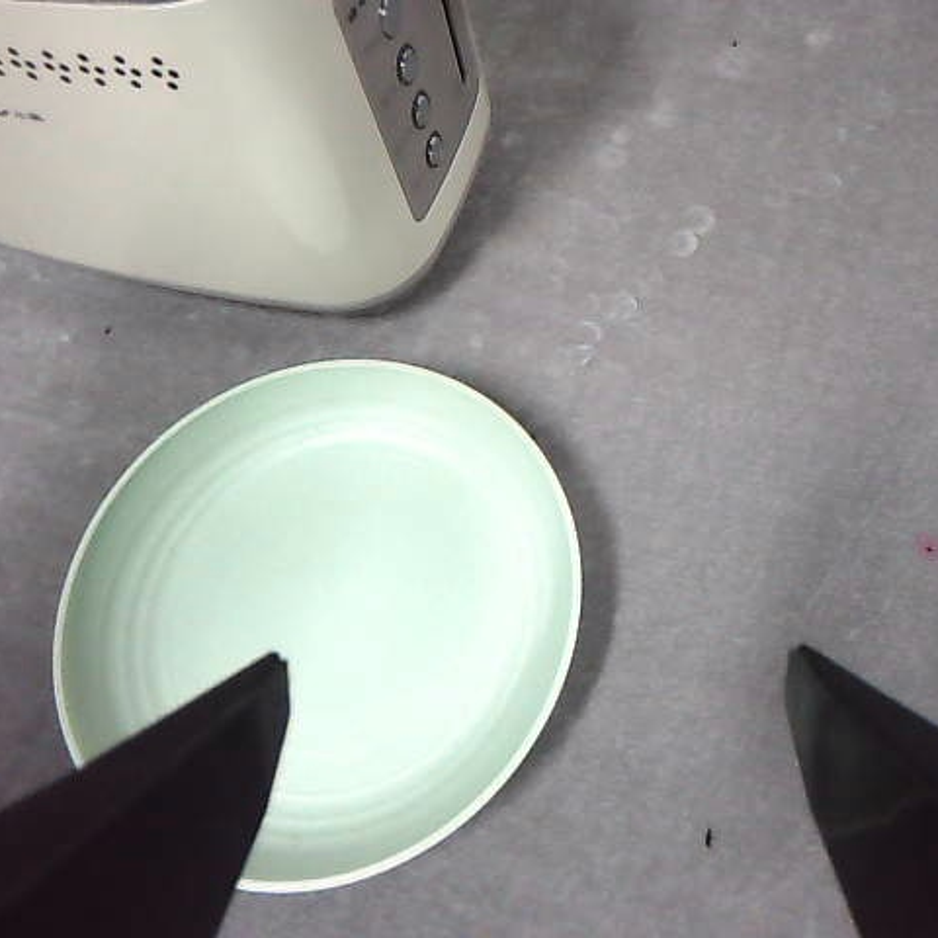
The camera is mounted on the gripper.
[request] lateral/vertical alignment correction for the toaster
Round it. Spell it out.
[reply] nine centimetres to the left / six centimetres up
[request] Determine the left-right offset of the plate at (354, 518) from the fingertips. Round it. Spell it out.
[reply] eight centimetres to the left
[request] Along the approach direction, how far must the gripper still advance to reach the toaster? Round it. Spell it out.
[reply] twenty-two centimetres
